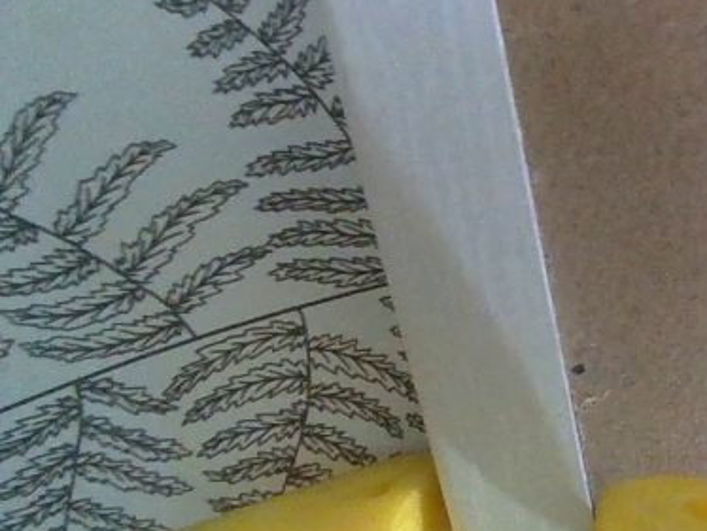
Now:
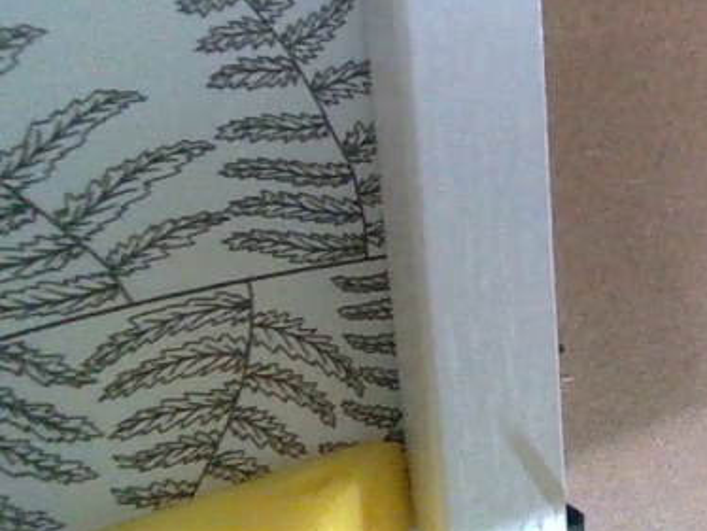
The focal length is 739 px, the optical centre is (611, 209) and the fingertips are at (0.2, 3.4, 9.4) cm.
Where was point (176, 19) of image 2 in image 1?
[191, 64]
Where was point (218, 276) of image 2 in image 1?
[270, 306]
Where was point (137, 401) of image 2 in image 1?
[215, 423]
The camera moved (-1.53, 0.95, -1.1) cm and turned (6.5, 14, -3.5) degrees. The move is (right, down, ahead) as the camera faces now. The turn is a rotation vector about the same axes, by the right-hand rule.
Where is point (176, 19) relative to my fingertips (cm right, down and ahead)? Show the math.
Match in image 1: (191, 64)
Lens distortion: small
With the camera's turn undone = (191, 64) rotated by (-6.5, -14, 3.5) degrees = (-71, 94)
Shift in x = -71 - 176 = -247 px
Pixels from centre = -71 - 611 = -682 px
Depth = (focal length * move right - pixels from centre * move ahead) / shift = (739 * (-1.53) - (-682) * (-1.1)) / (-247) = (-1130.67 - 750.2) / (-247) = -1880.87 / (-247) = 7.6 cm
Right of the camera = (x - centre x) * depth / focal length = (176 - 611) * 7.6 / 739 = -4.5 cm
Down from the camera = (y - centre y) * depth / focal length = (19 - 209) * 7.6 / 739 = -2.0 cm
Offset = (right, down, depth) - fingertips = (-4.5, -2.0, 7.6) - (0.2, 3.4, 9.4) = (-4.7, -5.4, -1.8) cm
Would closing now pinch that exact spot? no
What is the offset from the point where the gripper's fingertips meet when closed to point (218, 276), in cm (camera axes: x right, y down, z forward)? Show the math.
Match in image 1: (270, 306)
Lens distortion: small
With the camera's turn undone = (270, 306) rotated by (-6.5, -14, 3.5) degrees = (-4, 386)
Shift in x = -4 - 218 = -222 px
Pixels from centre = -4 - 611 = -615 px
Depth = (focal length * move right - pixels from centre * move ahead) / shift = (739 * (-1.53) - (-615) * (-1.1)) / (-222) = (-1130.67 - 676.5) / (-222) = -1807.17 / (-222) = 8.1 cm
Right of the camera = (x - centre x) * depth / focal length = (218 - 611) * 8.1 / 739 = -4.3 cm
Down from the camera = (y - centre y) * depth / focal length = (276 - 209) * 8.1 / 739 = 0.7 cm
Offset = (right, down, depth) - fingertips = (-4.3, 0.7, 8.1) - (0.2, 3.4, 9.4) = (-4.5, -2.7, -1.3) cm
Would closing now pinch that exact spot? no
